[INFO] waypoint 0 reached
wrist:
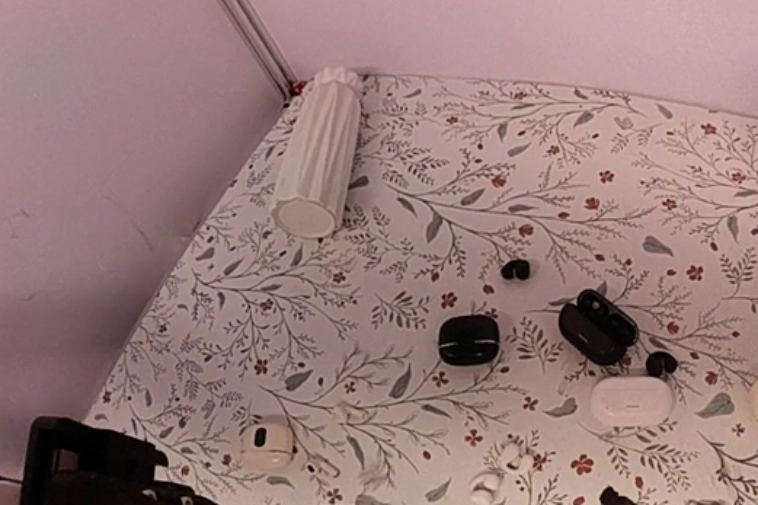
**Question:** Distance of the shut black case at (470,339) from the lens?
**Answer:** 415 millimeters

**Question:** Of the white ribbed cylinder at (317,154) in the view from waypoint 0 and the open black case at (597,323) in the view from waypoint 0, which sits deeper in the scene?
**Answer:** the white ribbed cylinder

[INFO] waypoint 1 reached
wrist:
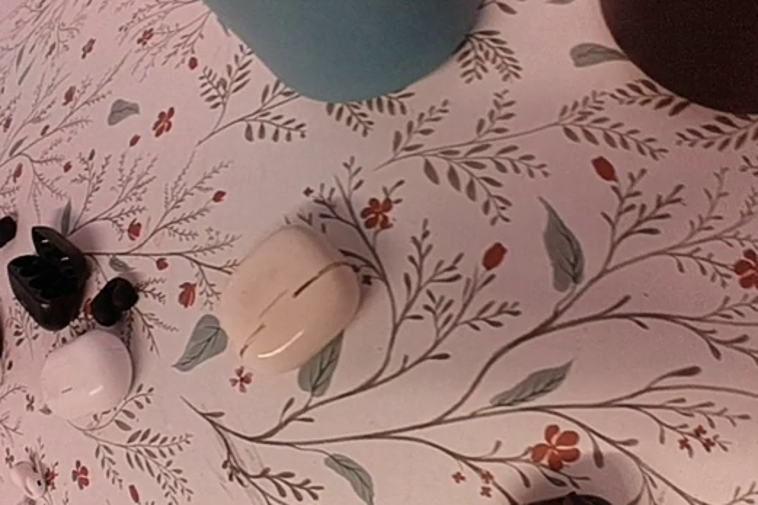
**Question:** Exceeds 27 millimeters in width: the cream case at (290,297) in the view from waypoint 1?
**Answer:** yes

